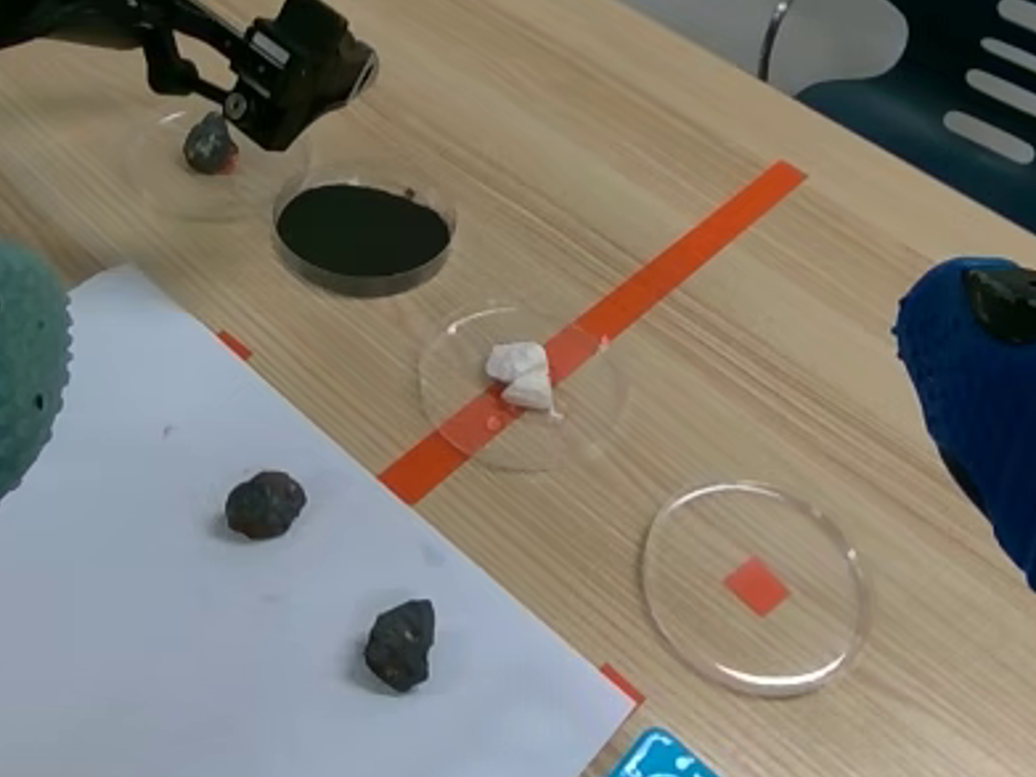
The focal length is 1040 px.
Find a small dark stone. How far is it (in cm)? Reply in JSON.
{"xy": [398, 643], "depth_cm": 36.0}
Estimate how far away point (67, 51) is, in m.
0.588
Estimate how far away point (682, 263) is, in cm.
55.2
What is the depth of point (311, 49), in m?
0.422
